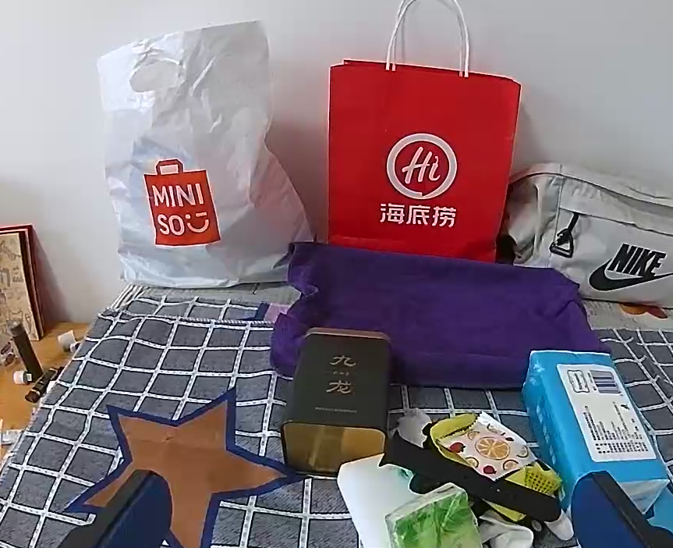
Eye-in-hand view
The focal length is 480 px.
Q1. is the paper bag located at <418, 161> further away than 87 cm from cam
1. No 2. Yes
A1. 1

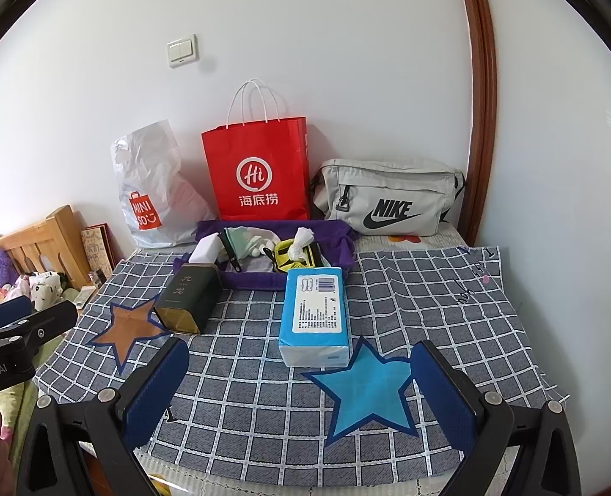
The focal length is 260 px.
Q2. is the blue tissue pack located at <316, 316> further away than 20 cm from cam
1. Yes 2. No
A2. 1

